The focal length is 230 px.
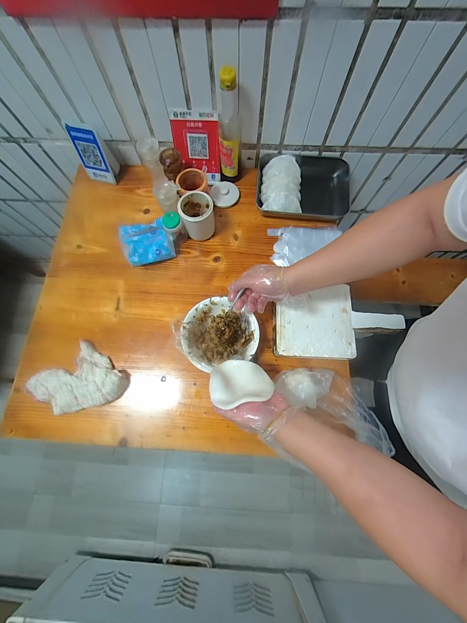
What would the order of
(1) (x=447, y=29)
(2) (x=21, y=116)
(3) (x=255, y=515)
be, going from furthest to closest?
(3) (x=255, y=515), (2) (x=21, y=116), (1) (x=447, y=29)

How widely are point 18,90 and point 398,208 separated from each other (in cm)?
85.6

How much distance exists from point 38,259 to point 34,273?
0.096 metres

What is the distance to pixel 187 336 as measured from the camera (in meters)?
0.514

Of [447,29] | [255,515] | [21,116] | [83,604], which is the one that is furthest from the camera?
[255,515]

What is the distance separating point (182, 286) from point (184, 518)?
42.62 inches

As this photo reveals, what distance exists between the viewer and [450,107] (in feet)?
1.780

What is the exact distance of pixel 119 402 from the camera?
533mm

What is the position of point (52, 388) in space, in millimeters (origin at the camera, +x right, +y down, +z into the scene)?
(-418, 178, 531)

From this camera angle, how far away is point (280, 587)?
869 mm

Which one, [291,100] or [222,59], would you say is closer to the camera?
[222,59]

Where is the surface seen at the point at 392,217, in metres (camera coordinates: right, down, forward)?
(0.230, -0.135, 0.332)

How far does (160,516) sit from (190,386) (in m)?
0.926

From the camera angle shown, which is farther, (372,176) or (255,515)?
(255,515)

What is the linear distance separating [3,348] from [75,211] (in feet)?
3.460

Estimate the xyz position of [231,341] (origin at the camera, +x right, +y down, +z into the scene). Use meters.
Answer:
(-0.004, 0.070, 0.539)

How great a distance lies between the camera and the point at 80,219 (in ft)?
2.161

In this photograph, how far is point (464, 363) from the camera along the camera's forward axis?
243mm

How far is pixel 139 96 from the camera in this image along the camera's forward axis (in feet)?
1.798

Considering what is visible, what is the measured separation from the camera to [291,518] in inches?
40.37

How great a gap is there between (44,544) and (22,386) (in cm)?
100.6

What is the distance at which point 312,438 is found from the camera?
335 mm

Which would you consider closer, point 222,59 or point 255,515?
point 222,59
